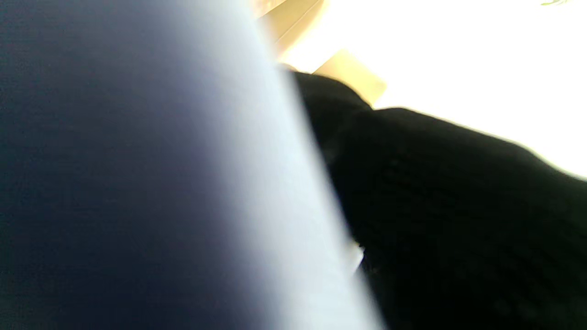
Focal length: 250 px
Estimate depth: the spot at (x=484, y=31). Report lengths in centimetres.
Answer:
54.6 cm
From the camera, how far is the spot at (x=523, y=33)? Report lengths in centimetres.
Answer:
55.4 cm
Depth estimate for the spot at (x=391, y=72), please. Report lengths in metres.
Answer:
0.493 m
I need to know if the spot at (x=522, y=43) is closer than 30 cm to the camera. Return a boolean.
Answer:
false
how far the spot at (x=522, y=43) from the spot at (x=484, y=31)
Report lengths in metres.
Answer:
0.087 m
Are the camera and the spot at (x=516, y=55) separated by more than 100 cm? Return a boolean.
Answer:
false
